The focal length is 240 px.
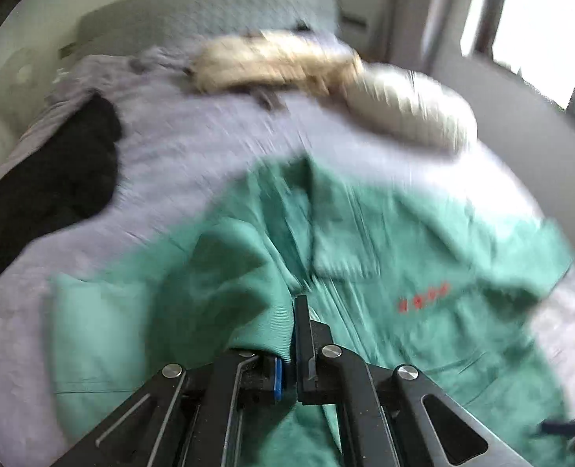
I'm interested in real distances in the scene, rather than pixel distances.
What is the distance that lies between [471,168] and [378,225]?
13.50 inches

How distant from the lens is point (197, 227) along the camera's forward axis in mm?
246

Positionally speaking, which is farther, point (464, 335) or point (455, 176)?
point (455, 176)

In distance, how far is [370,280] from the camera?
0.222m

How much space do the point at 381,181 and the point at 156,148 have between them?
1.248 feet

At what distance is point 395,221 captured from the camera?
26.8 centimetres

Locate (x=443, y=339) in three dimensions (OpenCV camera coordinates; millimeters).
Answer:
(149, 101, 180)

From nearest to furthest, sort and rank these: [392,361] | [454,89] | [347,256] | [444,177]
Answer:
1. [392,361]
2. [347,256]
3. [444,177]
4. [454,89]

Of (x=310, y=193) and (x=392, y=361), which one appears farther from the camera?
(x=310, y=193)

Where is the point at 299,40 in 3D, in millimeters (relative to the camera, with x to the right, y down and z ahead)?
(36, -589, 565)

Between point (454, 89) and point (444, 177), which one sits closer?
point (444, 177)

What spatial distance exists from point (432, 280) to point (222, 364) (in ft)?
0.762

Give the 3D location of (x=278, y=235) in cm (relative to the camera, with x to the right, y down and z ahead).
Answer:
(-0.9, 0.2, 24.6)

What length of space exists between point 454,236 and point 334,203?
161mm

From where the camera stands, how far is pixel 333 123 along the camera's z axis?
0.455 metres

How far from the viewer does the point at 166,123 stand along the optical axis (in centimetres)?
40.7

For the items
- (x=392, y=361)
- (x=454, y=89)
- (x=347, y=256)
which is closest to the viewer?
(x=392, y=361)

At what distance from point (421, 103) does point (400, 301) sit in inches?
16.56

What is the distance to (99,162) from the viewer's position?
0.252 metres

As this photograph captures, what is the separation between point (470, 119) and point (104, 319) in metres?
0.744

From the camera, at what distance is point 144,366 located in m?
0.148

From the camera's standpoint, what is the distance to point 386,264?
9.24 inches

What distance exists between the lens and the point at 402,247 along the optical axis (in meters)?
0.249
